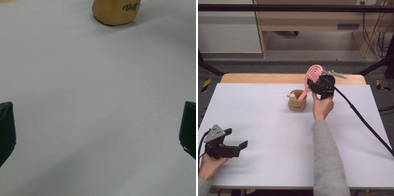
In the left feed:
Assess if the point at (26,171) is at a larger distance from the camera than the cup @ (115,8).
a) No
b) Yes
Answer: a) No
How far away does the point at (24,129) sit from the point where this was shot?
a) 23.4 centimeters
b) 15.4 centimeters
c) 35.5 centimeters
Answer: b) 15.4 centimeters
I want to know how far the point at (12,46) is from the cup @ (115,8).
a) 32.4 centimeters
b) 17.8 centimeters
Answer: b) 17.8 centimeters
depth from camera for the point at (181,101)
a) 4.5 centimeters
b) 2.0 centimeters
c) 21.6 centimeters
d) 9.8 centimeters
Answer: c) 21.6 centimeters
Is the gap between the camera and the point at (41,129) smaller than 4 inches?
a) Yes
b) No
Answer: b) No
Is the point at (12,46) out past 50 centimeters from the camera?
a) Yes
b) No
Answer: b) No
